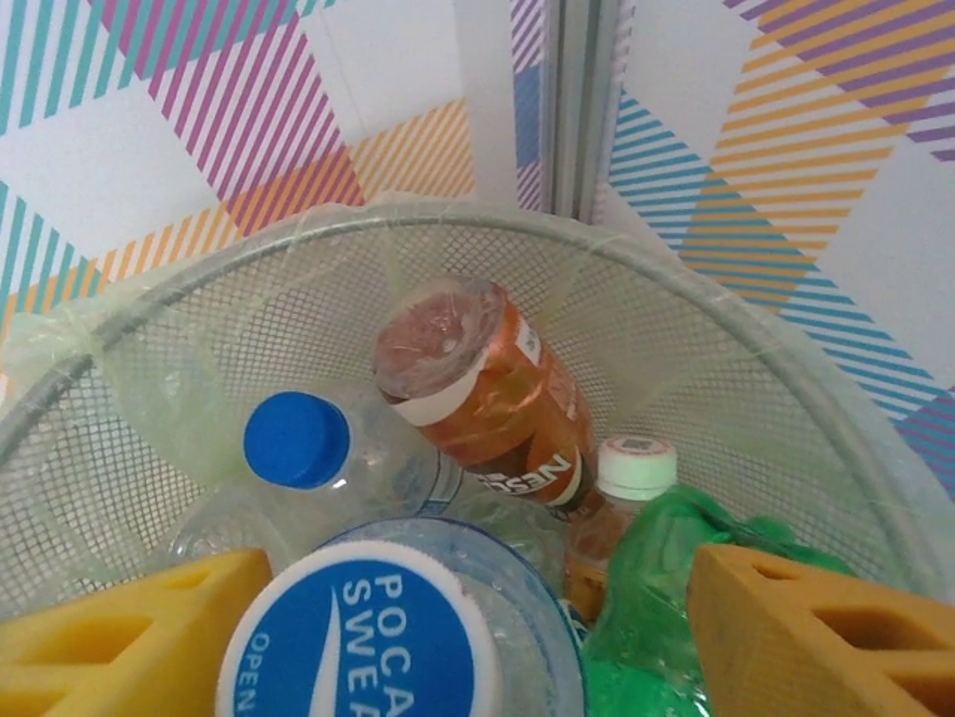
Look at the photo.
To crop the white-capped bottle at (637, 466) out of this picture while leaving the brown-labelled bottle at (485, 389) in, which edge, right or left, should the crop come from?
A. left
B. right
B. right
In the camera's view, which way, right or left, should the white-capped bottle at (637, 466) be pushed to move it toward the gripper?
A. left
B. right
A. left
